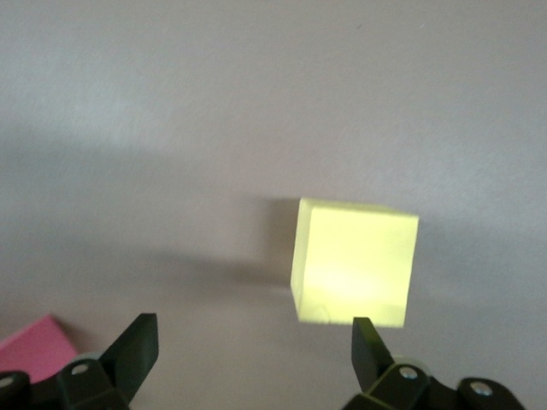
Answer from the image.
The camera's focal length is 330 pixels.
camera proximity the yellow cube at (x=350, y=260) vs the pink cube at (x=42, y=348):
The yellow cube
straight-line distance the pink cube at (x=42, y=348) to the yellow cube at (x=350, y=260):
209 mm
